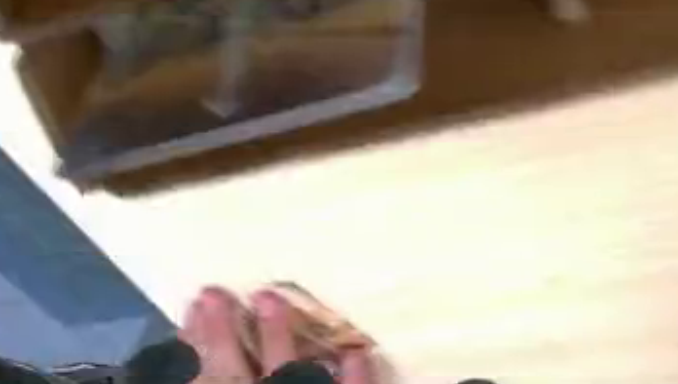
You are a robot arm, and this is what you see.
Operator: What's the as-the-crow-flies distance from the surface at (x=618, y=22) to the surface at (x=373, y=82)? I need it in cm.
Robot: About 5.7 cm.
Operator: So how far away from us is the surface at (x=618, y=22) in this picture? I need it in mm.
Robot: About 143 mm.
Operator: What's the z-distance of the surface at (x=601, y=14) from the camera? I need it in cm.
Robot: About 14.5 cm.
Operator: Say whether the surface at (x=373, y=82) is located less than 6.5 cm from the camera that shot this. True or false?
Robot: False.
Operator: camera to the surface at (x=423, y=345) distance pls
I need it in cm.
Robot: About 50.1 cm.
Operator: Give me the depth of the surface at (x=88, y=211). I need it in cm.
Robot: About 40.7 cm.
